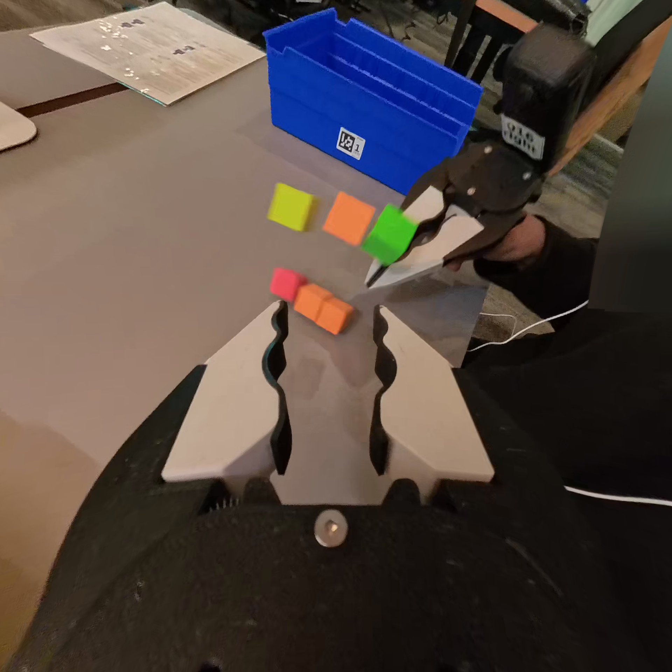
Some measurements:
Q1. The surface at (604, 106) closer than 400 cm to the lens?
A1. Yes

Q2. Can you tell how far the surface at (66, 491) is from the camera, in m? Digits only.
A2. 0.190

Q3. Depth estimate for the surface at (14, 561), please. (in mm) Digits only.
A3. 170

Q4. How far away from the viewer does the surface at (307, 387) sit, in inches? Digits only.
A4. 10.4

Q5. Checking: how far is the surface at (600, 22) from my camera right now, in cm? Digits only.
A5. 256.8

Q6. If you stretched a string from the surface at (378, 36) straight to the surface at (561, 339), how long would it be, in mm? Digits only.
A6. 548

